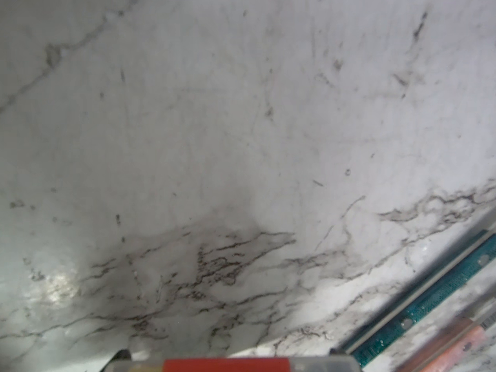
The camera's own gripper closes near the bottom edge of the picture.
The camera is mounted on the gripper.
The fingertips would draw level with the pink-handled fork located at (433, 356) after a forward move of 3.8 cm.
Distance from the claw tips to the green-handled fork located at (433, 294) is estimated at 10.6 cm.
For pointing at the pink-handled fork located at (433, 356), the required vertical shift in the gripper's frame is down.
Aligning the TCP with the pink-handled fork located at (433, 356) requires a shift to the right.
